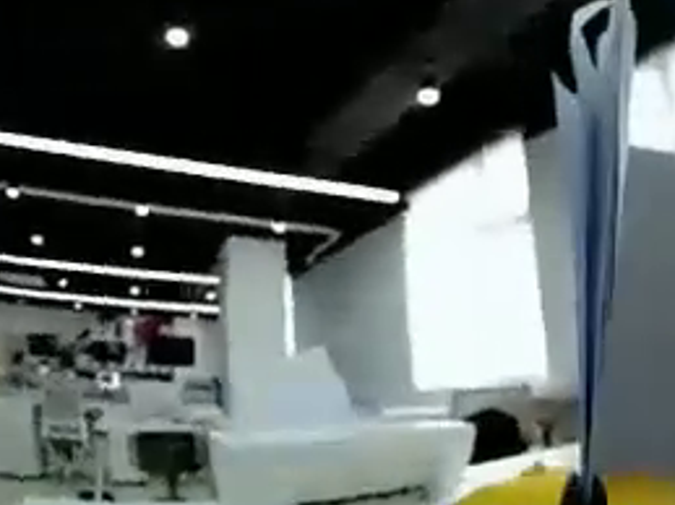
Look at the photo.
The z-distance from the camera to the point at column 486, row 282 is 4.0 m.
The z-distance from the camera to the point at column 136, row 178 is 5.1 m.
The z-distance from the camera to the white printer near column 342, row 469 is 0.8 m.
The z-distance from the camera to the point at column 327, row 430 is 0.9 m.
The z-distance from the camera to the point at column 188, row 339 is 6.4 m.
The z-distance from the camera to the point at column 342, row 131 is 4.5 m.
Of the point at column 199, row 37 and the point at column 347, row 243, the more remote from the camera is the point at column 347, row 243.
